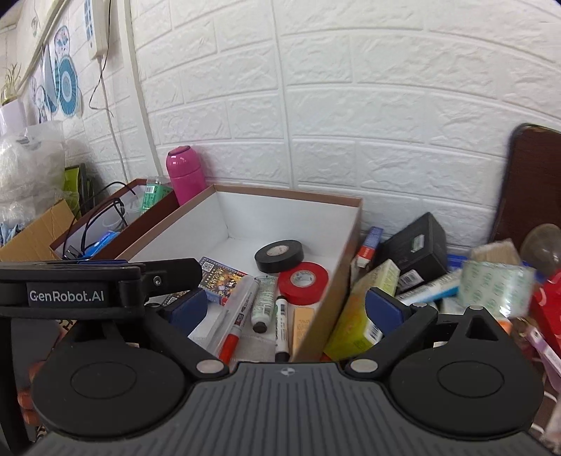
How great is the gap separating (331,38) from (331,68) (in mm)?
42

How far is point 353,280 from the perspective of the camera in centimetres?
33.2

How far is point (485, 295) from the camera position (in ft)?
0.606

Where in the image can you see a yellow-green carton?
(365,309)

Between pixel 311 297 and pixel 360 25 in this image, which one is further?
pixel 311 297

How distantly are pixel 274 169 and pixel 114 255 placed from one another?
307 millimetres

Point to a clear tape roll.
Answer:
(494, 288)

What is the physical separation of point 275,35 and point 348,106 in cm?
14.6

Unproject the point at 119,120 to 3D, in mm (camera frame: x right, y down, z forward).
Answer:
(-415, -265, 516)

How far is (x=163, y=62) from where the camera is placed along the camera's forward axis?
383 millimetres

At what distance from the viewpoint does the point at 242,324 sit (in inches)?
12.32

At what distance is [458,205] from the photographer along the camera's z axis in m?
0.318

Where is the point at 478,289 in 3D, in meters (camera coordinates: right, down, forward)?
(0.179, 0.057, 0.192)

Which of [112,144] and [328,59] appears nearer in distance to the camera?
[328,59]

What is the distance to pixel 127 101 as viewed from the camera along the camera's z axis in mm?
470

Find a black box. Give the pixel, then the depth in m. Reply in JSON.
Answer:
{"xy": [417, 246], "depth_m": 0.303}

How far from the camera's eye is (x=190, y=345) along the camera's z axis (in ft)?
0.214

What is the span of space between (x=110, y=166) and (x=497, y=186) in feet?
2.943

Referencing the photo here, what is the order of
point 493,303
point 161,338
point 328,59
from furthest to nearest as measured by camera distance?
point 328,59, point 493,303, point 161,338

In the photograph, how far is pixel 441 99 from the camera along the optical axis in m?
0.257
